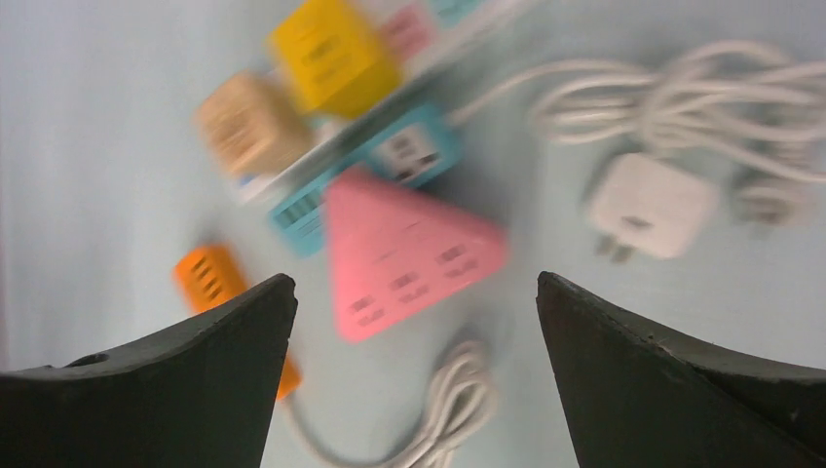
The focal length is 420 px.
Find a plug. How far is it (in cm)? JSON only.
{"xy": [652, 205], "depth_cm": 28.0}
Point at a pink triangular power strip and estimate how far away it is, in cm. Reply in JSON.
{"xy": [414, 248], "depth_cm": 29.9}
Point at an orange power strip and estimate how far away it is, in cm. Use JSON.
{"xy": [207, 275], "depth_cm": 38.3}
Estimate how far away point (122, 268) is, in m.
0.464
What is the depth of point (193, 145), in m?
0.416
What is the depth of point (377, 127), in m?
0.349
